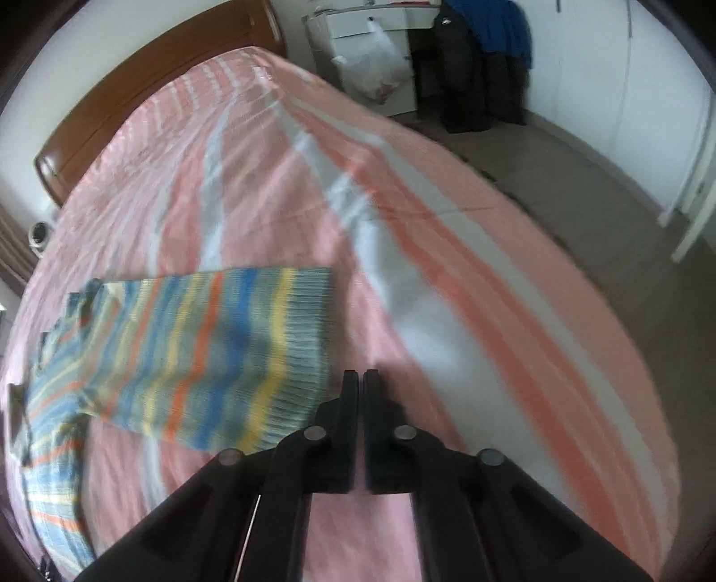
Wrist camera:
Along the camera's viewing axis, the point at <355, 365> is 11.8 cm out.
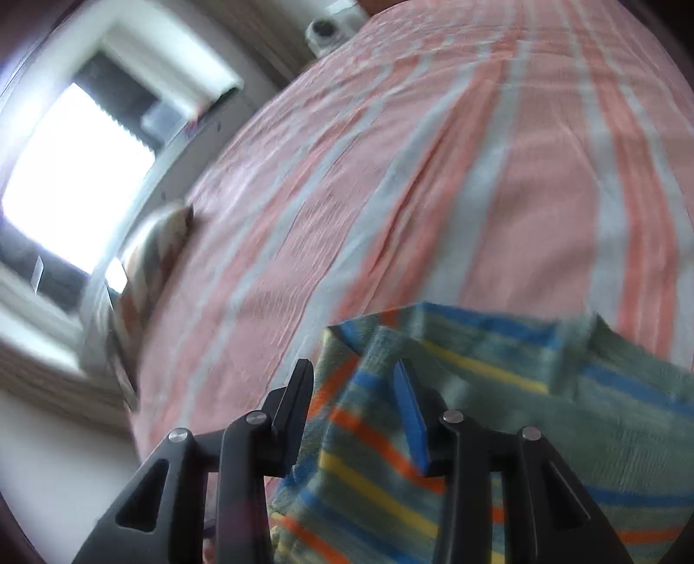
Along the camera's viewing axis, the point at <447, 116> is 21.3 cm out.
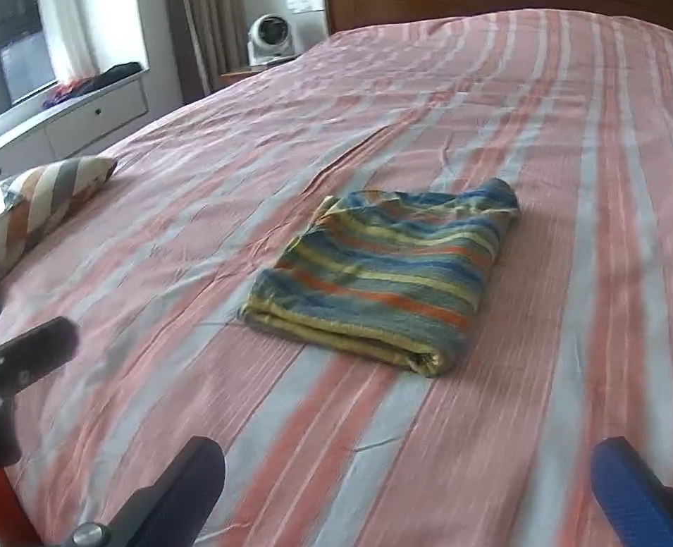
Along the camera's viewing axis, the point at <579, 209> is 44.1 cm out.
